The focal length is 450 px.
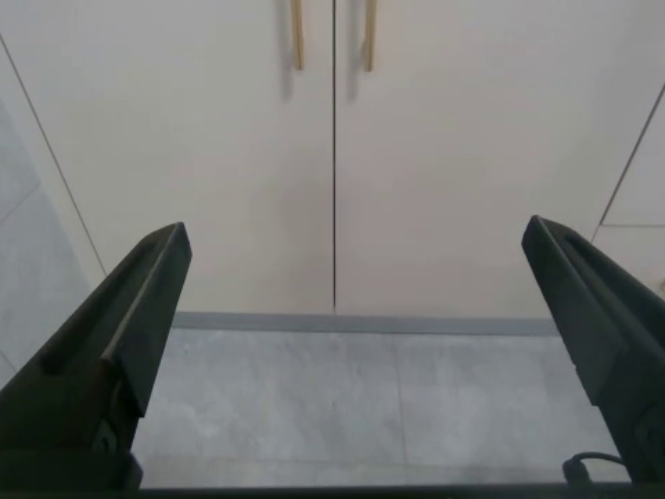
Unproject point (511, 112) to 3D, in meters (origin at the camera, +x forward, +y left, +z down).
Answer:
(0.613, -0.243, -0.185)

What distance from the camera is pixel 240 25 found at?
1.795ft

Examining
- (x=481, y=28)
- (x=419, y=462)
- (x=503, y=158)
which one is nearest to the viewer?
(x=481, y=28)

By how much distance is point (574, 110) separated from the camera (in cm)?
60.8

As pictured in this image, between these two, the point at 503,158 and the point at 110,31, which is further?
the point at 503,158

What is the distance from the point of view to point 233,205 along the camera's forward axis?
72.5 cm

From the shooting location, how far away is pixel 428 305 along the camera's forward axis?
878 millimetres

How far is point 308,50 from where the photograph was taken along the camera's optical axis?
56.6 centimetres

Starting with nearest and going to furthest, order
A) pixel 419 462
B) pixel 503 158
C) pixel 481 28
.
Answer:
pixel 481 28 < pixel 503 158 < pixel 419 462

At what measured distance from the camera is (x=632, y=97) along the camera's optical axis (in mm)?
595

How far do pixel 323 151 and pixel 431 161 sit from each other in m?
0.159

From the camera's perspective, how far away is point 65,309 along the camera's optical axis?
767mm

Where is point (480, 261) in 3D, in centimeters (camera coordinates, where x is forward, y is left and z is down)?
(79.5, -25.9, 2.1)

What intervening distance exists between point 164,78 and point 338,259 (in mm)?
398

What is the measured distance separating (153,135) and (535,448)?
2.725ft

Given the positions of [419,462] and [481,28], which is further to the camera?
[419,462]

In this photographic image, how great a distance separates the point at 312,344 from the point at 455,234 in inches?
16.24

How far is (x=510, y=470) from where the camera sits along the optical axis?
778 mm

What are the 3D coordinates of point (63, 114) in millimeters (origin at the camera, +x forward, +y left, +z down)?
(625, 380, -191)

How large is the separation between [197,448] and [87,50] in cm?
66.7

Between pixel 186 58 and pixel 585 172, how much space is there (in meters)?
0.586

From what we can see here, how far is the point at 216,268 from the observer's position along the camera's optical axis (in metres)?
0.817

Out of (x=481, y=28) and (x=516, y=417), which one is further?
(x=516, y=417)
